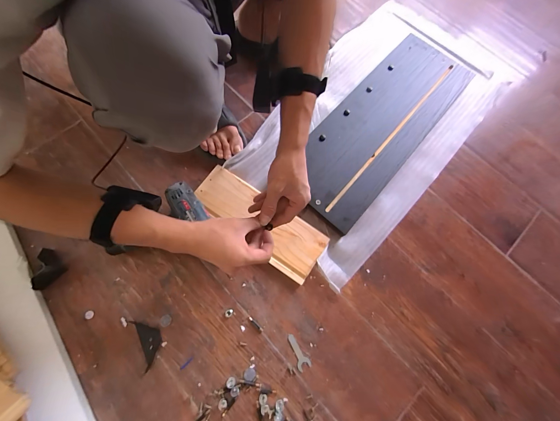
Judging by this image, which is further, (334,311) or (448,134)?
(448,134)

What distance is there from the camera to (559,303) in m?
0.488

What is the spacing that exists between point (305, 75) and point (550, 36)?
1000 mm

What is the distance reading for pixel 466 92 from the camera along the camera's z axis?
0.623 meters

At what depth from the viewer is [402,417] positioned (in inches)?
16.76

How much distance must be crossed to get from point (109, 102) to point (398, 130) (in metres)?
0.571

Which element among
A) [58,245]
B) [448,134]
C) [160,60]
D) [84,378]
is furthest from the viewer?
[448,134]

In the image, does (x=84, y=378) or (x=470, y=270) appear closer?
(x=84, y=378)

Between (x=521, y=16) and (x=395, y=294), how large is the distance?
92.5 cm

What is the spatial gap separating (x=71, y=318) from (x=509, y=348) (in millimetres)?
841

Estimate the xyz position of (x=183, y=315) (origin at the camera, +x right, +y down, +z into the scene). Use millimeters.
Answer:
(-187, 204, 460)

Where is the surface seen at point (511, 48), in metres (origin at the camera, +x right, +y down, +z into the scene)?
(0.654, -0.455, 0.668)

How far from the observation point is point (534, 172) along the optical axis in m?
0.566

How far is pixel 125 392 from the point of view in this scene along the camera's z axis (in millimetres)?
415

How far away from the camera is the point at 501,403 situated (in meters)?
0.434

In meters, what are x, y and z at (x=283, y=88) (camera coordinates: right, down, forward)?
(0.004, -0.175, 0.341)

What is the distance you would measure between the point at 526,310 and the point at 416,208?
28.6 centimetres

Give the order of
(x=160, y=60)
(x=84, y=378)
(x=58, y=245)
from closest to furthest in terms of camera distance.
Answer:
(x=160, y=60) < (x=84, y=378) < (x=58, y=245)

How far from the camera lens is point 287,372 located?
0.439 m

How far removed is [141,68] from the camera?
0.173 metres

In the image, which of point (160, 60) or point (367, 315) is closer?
point (160, 60)

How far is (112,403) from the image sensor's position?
1.346 feet

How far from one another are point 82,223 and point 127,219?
0.147 ft
